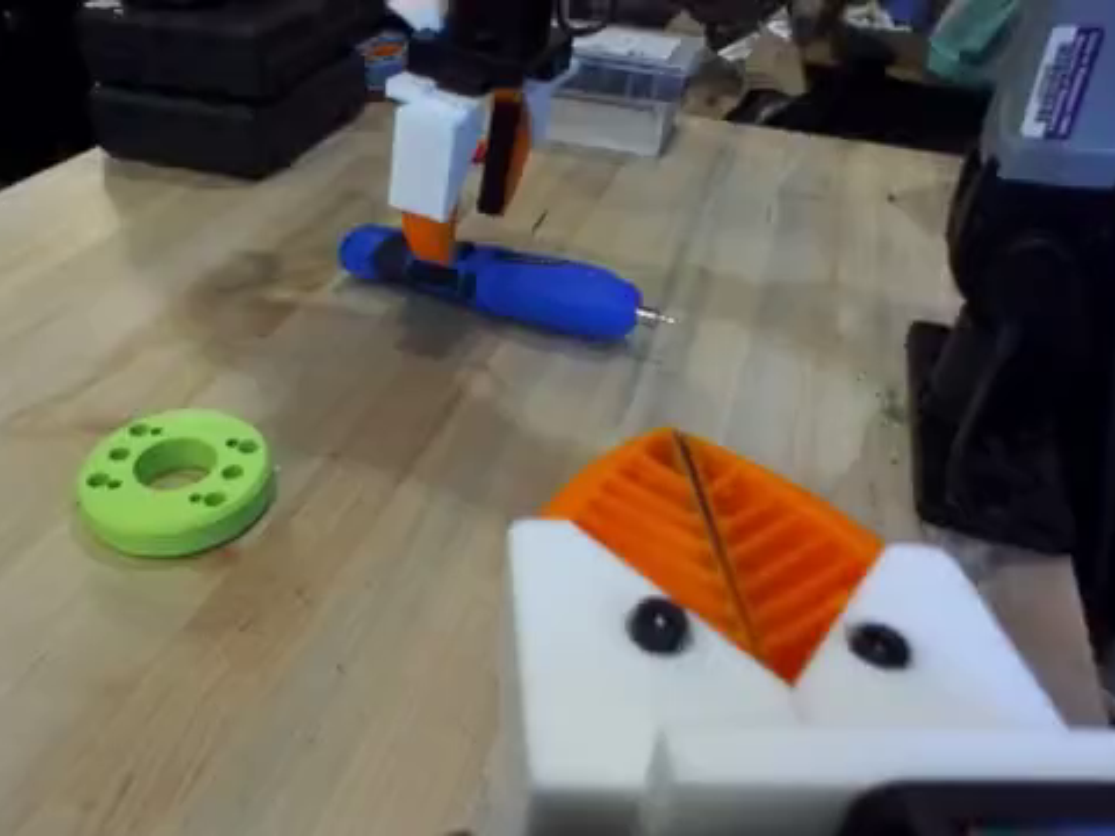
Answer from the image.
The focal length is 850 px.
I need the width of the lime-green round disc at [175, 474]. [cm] 8.4 centimeters
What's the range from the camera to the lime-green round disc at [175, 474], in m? 0.420 meters
